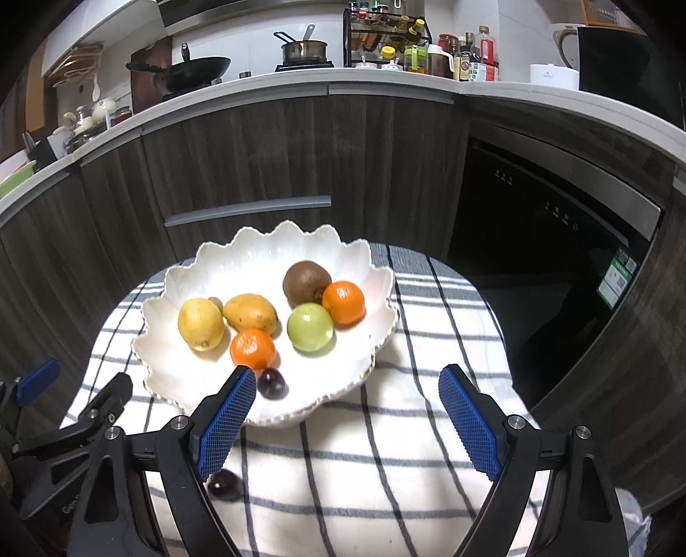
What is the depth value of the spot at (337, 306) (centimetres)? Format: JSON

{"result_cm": 27.2}

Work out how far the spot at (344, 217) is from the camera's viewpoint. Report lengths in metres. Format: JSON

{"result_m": 0.818}

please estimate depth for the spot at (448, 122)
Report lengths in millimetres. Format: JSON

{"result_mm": 622}

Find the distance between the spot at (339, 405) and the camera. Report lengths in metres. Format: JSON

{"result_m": 0.235}

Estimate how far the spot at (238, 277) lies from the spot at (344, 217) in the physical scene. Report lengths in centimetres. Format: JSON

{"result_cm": 53.7}

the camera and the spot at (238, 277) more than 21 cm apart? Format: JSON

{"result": true}

